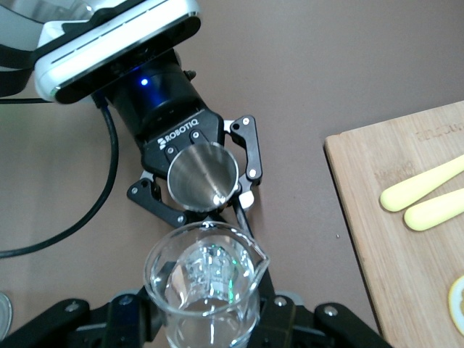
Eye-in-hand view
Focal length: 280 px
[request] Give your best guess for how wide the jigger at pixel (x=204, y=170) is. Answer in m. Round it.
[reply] Maybe 0.05 meters.
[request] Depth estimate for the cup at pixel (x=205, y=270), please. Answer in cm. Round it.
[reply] 12 centimeters.
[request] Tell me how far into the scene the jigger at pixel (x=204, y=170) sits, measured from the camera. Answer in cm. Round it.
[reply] 19 centimeters from the camera.
